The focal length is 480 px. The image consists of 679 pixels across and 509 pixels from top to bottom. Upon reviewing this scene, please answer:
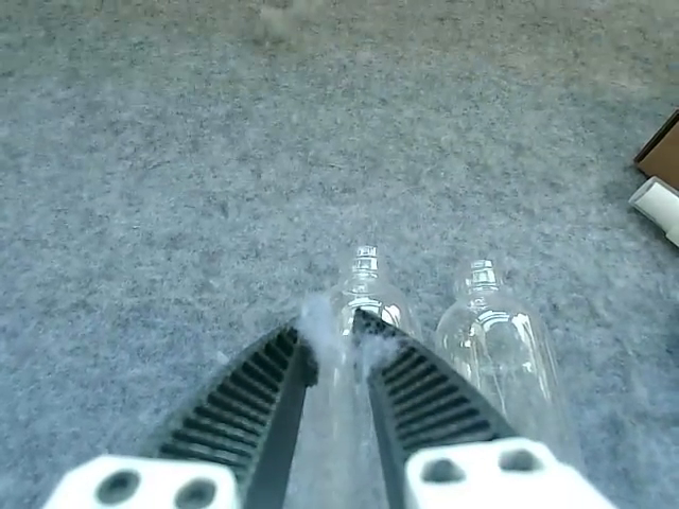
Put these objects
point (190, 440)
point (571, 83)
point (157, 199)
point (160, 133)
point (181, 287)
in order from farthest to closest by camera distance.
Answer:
point (571, 83)
point (160, 133)
point (157, 199)
point (181, 287)
point (190, 440)

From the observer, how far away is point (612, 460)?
0.175 metres

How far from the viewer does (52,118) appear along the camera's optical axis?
23.3 centimetres

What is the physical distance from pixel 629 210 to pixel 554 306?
3.16 inches

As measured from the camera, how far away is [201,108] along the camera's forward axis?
0.818 ft

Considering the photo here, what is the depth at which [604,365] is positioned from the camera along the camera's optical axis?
0.196 m

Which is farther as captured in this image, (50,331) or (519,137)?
(519,137)

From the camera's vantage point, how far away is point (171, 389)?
0.558 feet

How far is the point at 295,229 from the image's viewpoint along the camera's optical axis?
214 mm

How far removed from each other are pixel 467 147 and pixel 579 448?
15.3 cm

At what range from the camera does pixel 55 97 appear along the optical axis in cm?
24.2

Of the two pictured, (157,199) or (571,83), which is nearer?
(157,199)

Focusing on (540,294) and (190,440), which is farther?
(540,294)

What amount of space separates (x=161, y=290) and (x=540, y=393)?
0.152 meters

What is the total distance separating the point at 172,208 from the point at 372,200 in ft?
0.301

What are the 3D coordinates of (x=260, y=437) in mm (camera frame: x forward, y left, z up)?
(89, 15, -34)

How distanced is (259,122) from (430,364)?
181 mm

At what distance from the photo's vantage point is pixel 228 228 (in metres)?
0.210

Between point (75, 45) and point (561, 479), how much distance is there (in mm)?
302

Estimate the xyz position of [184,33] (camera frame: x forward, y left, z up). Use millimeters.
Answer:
(282, 91, 130)

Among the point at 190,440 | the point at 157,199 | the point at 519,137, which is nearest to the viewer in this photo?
the point at 190,440

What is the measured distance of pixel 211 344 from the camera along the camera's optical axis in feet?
0.593

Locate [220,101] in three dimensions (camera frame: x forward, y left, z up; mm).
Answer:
(254, 63, 82)
